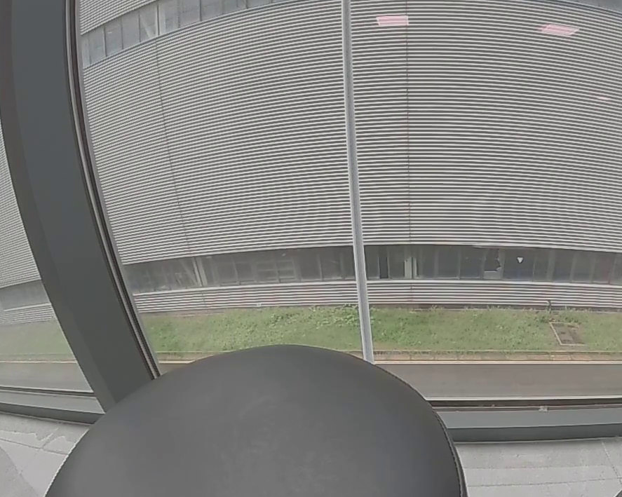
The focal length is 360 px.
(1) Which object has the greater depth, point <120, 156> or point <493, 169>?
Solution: point <120, 156>
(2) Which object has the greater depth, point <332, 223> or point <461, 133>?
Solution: point <332, 223>
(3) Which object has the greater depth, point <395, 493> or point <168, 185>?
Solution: point <168, 185>
